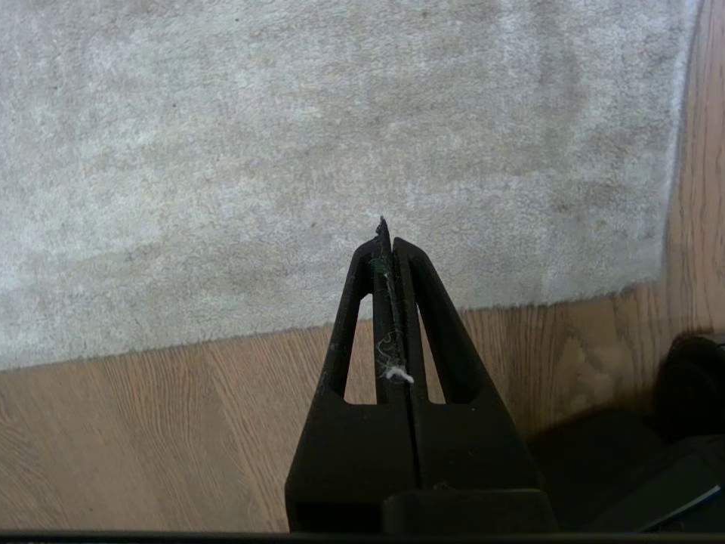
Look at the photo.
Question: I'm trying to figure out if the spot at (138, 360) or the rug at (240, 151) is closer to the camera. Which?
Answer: rug at (240, 151)

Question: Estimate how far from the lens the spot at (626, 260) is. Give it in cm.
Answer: 46.3

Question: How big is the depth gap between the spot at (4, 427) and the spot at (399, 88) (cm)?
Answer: 16.0

